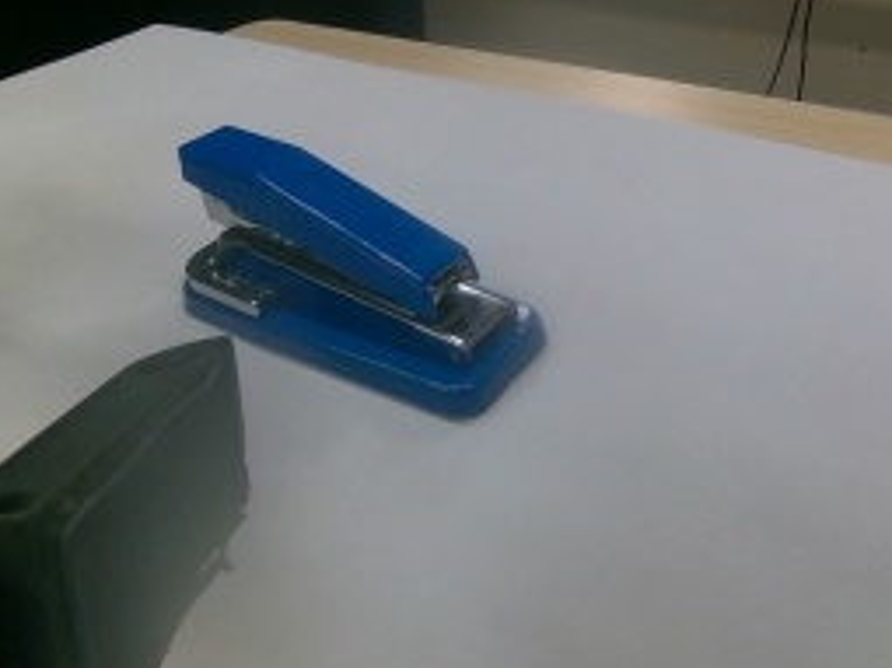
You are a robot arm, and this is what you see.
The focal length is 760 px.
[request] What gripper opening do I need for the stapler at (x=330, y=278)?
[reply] 0.057m
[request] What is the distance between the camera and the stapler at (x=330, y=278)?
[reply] 0.248m
